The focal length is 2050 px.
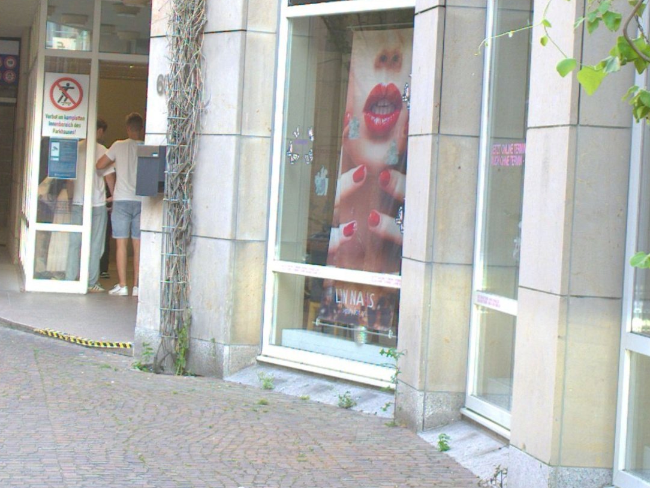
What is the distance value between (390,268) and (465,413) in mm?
1784

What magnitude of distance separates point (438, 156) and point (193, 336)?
3.56 metres

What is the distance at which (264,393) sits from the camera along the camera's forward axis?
554 inches

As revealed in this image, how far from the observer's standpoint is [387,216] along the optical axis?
1380cm

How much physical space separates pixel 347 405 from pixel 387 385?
291 millimetres

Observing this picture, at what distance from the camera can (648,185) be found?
29.4 ft

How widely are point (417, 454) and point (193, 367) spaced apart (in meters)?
3.95

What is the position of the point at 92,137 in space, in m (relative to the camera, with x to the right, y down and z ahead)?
(-2.43, -1.10, 21.35)

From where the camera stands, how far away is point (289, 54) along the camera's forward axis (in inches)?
580

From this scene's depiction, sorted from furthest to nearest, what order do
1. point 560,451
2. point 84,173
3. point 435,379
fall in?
point 84,173 > point 435,379 > point 560,451

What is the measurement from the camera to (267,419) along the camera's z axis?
12.6m

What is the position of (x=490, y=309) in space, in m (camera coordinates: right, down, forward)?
(0.96, 0.38, 11.99)

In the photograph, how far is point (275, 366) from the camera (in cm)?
1482

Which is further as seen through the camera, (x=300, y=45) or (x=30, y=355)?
(x=30, y=355)

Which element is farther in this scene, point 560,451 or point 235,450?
point 235,450

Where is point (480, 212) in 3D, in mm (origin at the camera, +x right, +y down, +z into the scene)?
(905, -181, 12057)

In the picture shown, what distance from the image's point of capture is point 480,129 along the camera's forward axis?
12.0 meters

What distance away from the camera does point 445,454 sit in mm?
11499

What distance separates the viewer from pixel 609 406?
9.13 meters

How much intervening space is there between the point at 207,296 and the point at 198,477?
500cm

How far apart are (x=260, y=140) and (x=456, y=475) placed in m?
4.67

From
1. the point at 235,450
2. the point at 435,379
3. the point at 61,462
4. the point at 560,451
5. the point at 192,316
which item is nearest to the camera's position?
the point at 560,451

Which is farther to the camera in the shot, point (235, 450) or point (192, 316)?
point (192, 316)
